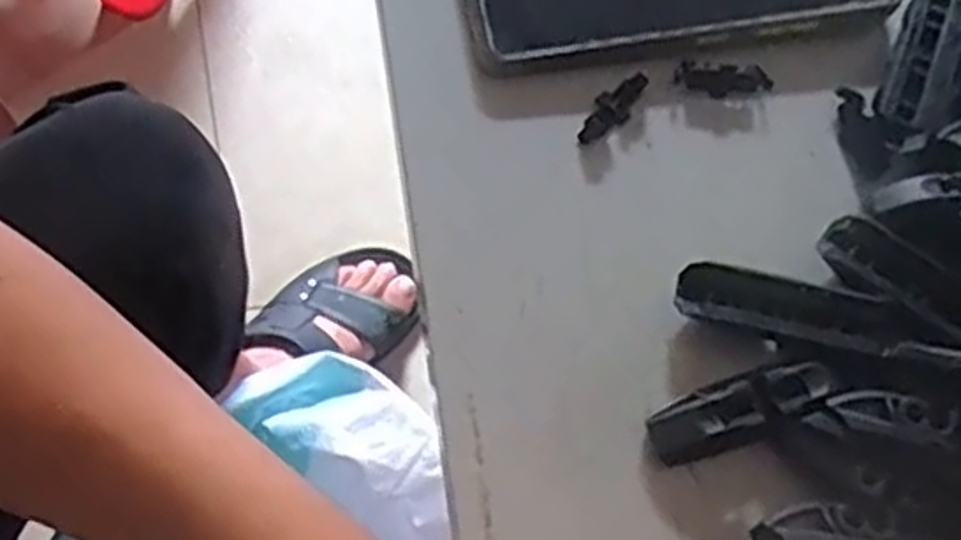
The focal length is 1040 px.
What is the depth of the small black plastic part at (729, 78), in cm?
40.0
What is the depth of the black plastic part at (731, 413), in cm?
35.1
